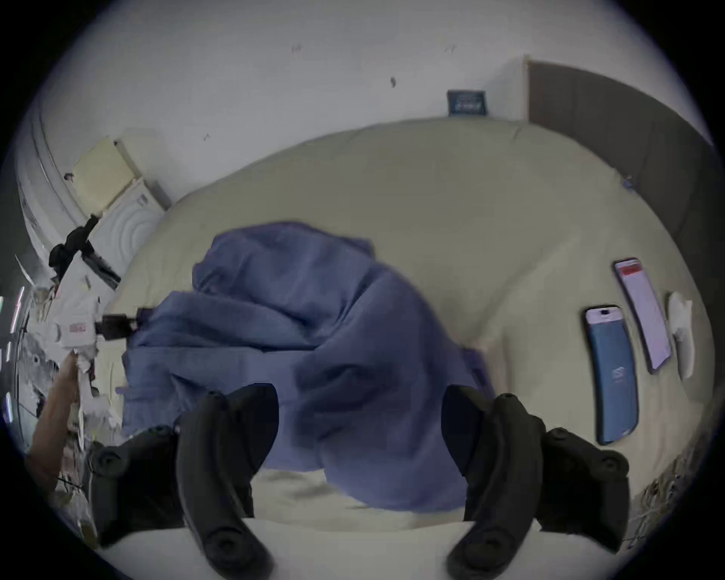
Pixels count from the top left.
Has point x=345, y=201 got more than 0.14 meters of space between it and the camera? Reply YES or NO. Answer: YES
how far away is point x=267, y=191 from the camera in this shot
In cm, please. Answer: About 46.2 centimeters.
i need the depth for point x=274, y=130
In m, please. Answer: Point x=274, y=130 sits about 0.781 meters away.
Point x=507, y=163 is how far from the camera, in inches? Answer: Close to 11.7 inches.
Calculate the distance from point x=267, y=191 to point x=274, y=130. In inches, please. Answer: About 24.9 inches.
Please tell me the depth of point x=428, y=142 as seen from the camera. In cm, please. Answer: 41.4 centimeters or so.
